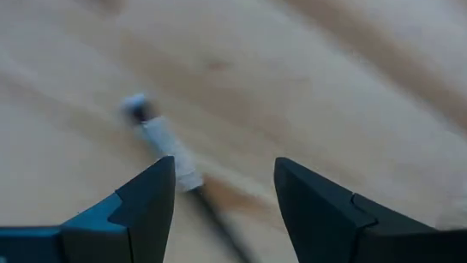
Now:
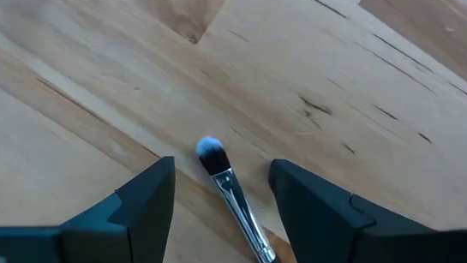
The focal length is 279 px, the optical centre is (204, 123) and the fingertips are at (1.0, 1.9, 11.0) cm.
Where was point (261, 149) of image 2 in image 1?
[178, 99]
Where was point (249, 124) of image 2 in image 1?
[166, 80]
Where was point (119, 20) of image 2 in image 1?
out of view
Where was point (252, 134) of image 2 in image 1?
[169, 88]
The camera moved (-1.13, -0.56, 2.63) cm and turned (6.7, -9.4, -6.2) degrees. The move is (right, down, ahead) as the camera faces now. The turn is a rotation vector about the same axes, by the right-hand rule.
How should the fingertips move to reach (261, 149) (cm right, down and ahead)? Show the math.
Same point in image 1: (178, 99)
Lens distortion: small
Corrected for the turn = (178, 99) rotated by (-6.7, 9.4, 6.2) degrees = (225, 132)
Shift in x = 225 - 261 = -36 px
Pixels from centre = 225 - 204 = 21 px
Depth = (focal length · move right - pixels from centre · move ahead) / shift = (279 · (-1.13) - 21 · 2.63) / (-36) = (-315.27 - 55.23) / (-36) = -370.5 / (-36) = 10.3 cm
Right of the camera = (x - centre x) · depth / focal length = (261 - 204) · 10.3 / 279 = 2.1 cm
Down from the camera = (y - centre y) · depth / focal length = (149 - 123) · 10.3 / 279 = 1.0 cm
Offset = (right, down, depth) - fingertips = (2.1, 1.0, 10.3) - (1.0, 1.9, 11.0) = (1.1, -0.9, -0.7) cm
If I closed now, would that point be between the fingertips? maybe
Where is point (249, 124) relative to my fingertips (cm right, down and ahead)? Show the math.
Same point in image 1: (166, 80)
Lens distortion: small
Corrected for the turn = (166, 80) rotated by (-6.7, 9.4, 6.2) degrees = (215, 112)
Shift in x = 215 - 249 = -34 px
Pixels from centre = 215 - 204 = 11 px
Depth = (focal length · move right - pixels from centre · move ahead) / shift = (279 · (-1.13) - 11 · 2.63) / (-34) = (-315.27 - 28.93) / (-34) = -344.2 / (-34) = 10.1 cm
Right of the camera = (x - centre x) · depth / focal length = (249 - 204) · 10.1 / 279 = 1.6 cm
Down from the camera = (y - centre y) · depth / focal length = (124 - 123) · 10.1 / 279 = 0.0 cm
Offset = (right, down, depth) - fingertips = (1.6, 0.0, 10.1) - (1.0, 1.9, 11.0) = (0.6, -1.9, -0.9) cm
If I closed now, would that point be between the fingertips? no
